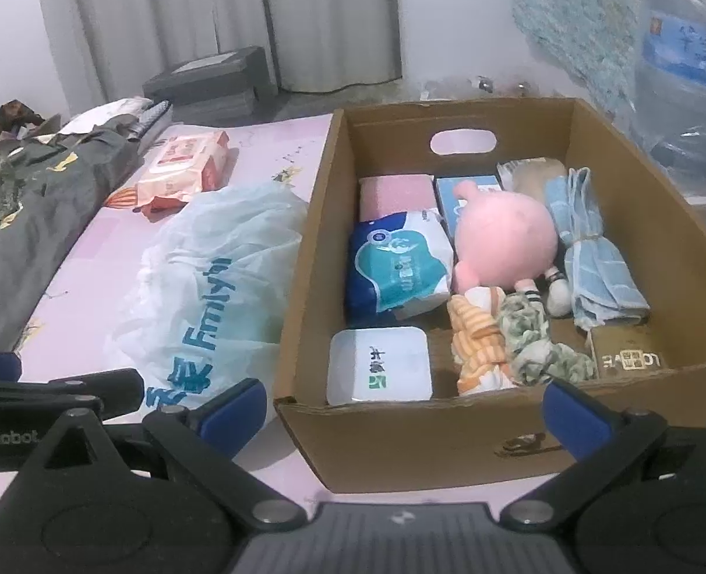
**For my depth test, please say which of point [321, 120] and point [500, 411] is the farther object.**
Point [321, 120] is more distant.

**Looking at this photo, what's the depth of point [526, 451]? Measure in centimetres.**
The camera is 22.9 cm from point [526, 451].

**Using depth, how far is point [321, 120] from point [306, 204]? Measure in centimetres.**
Best guess: 45.5 cm.

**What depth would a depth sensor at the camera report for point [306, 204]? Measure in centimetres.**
The camera is 38.1 cm from point [306, 204].

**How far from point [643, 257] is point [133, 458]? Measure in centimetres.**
Looks like 38.9 cm.

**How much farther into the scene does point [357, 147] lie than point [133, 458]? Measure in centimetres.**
About 41.5 cm further away.

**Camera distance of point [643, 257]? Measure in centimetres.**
Roughly 32.0 cm.

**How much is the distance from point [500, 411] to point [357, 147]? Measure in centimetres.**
38.4 cm or so.

